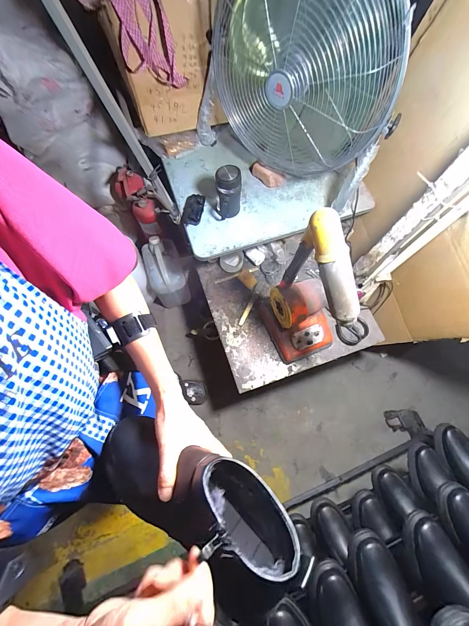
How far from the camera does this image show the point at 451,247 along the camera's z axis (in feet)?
2.232

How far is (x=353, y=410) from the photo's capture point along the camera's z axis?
47.43 inches

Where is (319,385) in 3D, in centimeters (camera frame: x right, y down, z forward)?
(40.3, 34.2, 123.7)

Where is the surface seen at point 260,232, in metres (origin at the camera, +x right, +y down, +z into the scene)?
(0.084, -0.257, 0.839)

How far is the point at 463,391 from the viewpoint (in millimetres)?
1230

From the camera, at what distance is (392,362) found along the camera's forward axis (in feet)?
4.125

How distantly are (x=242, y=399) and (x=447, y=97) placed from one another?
3.971ft

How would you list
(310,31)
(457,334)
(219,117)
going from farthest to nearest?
1. (219,117)
2. (457,334)
3. (310,31)

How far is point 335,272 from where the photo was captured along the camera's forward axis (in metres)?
0.503

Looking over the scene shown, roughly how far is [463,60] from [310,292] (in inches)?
23.16

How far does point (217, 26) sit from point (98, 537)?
169.4 cm

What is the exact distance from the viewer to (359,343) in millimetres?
897

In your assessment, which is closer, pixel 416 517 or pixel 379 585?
pixel 379 585

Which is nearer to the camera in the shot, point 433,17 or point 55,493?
point 55,493

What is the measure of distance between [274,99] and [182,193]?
0.389 meters

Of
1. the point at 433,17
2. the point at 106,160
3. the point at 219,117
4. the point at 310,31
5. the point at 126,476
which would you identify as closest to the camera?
the point at 126,476

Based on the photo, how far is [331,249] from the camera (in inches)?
19.05

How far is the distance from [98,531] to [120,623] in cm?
115.2

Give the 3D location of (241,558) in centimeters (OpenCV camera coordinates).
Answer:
(0.6, 20.4, 21.7)

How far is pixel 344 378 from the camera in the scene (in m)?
1.261

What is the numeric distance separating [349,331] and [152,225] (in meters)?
0.932

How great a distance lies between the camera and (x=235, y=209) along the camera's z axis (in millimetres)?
826

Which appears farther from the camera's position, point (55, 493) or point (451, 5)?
point (451, 5)
